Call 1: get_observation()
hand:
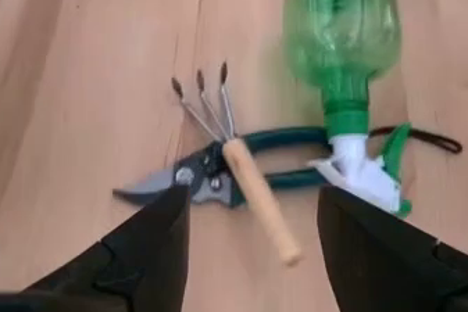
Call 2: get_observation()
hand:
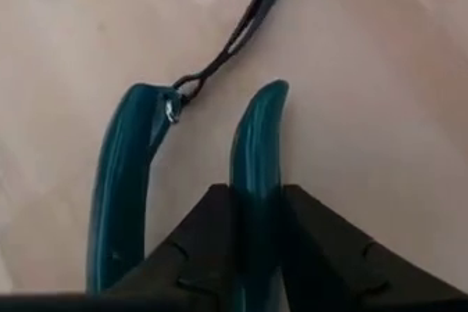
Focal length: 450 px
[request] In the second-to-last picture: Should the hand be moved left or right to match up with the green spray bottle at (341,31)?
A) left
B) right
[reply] B) right
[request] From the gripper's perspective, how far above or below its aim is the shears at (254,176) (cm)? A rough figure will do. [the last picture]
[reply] up by 1 centimetre
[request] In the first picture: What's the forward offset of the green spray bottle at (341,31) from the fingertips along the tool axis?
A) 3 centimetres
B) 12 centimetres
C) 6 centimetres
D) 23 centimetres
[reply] D) 23 centimetres
